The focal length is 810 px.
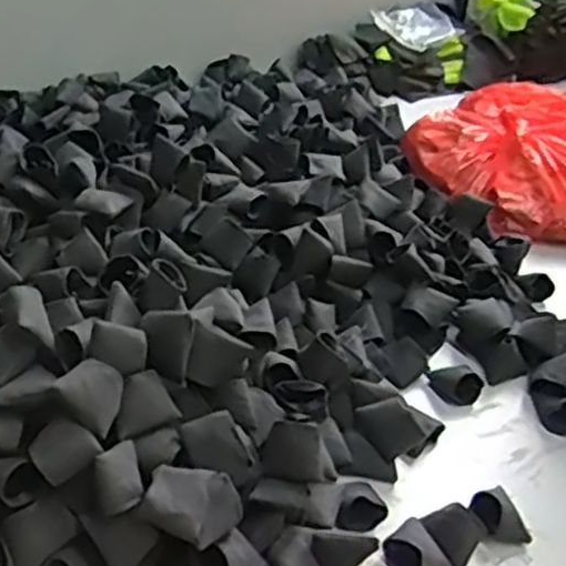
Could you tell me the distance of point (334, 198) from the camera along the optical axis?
80.1cm

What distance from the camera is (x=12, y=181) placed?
67.7 cm

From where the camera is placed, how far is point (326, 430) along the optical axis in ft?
2.050

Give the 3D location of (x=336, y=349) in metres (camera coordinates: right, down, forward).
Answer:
(0.041, 0.051, 0.648)

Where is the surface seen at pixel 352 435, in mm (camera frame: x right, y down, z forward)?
(51, 114, 623)

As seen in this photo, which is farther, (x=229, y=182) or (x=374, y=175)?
(x=374, y=175)

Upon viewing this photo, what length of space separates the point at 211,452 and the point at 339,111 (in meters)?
0.605

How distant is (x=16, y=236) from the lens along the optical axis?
2.085 feet

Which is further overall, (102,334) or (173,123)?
(173,123)

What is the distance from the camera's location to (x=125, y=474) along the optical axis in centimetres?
48.2

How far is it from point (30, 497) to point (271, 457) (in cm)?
15.7

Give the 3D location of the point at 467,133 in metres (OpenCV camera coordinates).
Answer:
(0.220, -0.179, 0.983)

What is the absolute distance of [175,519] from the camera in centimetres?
46.5

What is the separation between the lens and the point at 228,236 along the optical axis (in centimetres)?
72.9

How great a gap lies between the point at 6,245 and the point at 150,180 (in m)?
0.138

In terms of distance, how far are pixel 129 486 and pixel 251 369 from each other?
171mm

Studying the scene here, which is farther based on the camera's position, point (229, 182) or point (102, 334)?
point (229, 182)

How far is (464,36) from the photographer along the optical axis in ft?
4.021

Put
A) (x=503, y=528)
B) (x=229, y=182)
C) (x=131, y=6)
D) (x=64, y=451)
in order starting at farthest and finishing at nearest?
1. (x=131, y=6)
2. (x=229, y=182)
3. (x=503, y=528)
4. (x=64, y=451)

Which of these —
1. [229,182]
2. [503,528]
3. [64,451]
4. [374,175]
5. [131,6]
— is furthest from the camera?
[131,6]

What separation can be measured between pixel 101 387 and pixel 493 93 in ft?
2.594

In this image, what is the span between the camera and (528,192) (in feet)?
3.010

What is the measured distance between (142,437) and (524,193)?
0.570 meters
